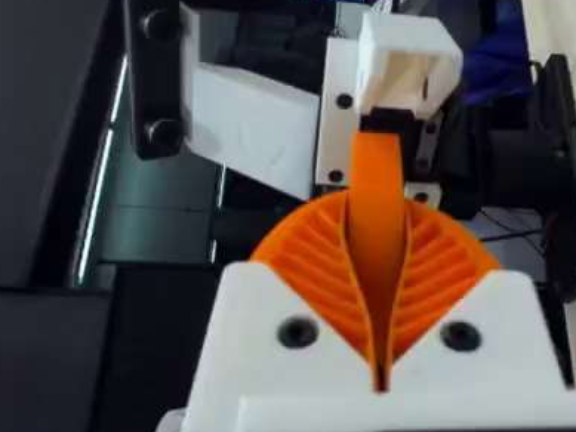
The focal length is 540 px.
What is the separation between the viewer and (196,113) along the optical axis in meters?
0.320

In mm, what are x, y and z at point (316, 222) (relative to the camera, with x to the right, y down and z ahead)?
(8, 2, 143)

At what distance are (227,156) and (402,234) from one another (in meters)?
0.190

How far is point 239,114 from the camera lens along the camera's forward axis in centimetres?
30.7

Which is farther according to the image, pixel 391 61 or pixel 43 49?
pixel 43 49

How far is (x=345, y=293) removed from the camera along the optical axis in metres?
0.122

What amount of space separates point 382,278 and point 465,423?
0.055 meters

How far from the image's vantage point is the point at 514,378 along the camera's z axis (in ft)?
0.316

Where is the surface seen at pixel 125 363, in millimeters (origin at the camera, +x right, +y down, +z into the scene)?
(-531, 488, 1917)

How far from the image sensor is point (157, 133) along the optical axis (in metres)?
0.318

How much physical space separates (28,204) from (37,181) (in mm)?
102

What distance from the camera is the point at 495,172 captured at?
1.256 ft

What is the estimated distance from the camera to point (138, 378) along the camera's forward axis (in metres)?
1.895

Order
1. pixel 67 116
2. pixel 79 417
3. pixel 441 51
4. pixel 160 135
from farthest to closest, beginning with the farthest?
1. pixel 67 116
2. pixel 79 417
3. pixel 160 135
4. pixel 441 51

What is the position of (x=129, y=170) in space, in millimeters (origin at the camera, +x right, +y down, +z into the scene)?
(-1005, -296, 3654)

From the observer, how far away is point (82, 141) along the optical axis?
2562 millimetres

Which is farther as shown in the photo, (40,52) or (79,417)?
(40,52)

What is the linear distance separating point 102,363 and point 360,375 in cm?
196.6

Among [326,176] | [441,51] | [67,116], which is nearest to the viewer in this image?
[441,51]

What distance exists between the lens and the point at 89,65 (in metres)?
2.511

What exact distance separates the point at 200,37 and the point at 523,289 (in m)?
0.248

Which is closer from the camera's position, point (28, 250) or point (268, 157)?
point (268, 157)

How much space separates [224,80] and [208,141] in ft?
0.123
